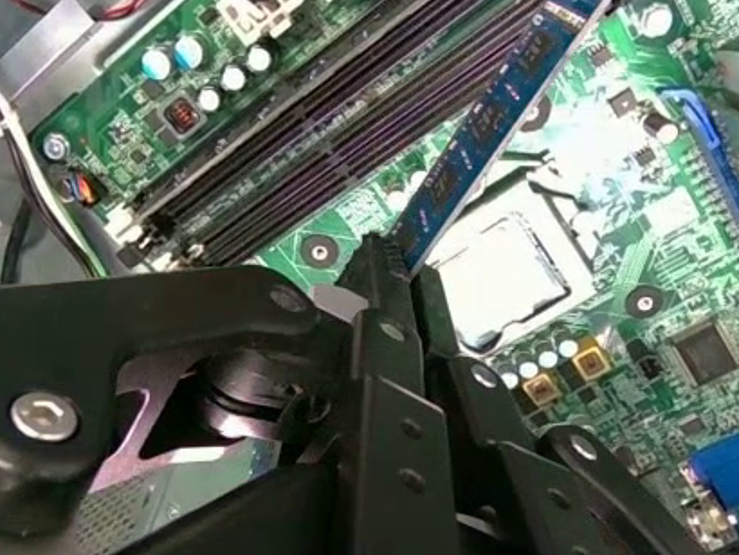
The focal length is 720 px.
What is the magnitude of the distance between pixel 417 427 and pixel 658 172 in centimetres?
15.1

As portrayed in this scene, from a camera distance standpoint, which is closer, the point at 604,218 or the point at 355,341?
the point at 355,341

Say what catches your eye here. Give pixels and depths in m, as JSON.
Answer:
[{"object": "processor", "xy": [509, 274], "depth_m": 0.226}]

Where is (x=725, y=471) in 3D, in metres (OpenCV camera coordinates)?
(0.125, 0.068, 0.250)

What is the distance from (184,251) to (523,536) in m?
0.158

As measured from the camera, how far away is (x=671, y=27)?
0.199 m

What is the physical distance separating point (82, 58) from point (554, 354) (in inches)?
6.79

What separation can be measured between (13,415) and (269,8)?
13.2cm

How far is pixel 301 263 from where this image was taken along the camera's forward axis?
0.231 m

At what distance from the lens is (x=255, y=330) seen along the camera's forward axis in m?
0.107

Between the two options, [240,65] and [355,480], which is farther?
[240,65]

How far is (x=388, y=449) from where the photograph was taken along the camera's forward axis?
89 mm

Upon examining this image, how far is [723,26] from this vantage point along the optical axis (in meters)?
0.198

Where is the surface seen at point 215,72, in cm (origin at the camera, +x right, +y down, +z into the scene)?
(-4.3, -5.7, 20.2)

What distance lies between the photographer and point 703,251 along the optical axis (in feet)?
0.745

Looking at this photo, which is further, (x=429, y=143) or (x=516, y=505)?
(x=429, y=143)

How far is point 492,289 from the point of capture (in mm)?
228

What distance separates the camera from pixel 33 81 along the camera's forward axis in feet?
0.695
